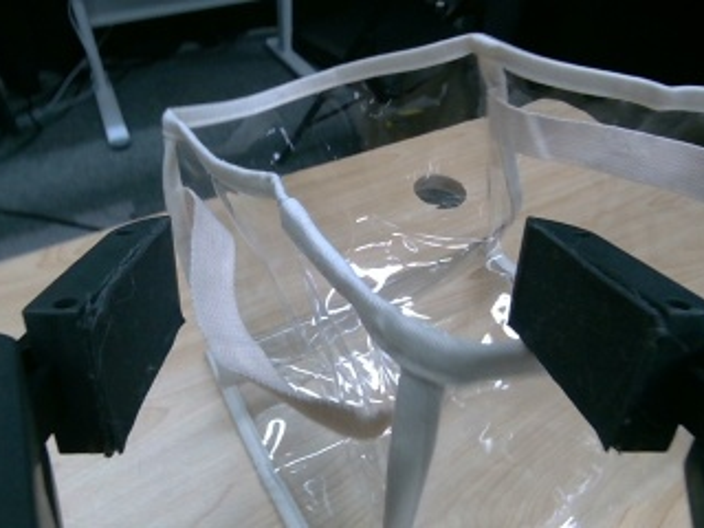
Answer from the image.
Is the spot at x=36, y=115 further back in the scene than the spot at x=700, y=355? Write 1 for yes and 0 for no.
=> 1
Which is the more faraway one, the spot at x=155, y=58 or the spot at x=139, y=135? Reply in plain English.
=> My answer is the spot at x=155, y=58.
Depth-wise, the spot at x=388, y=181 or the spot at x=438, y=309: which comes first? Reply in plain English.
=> The nearer one is the spot at x=438, y=309.
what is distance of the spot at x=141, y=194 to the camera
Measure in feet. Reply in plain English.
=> 4.7 feet.
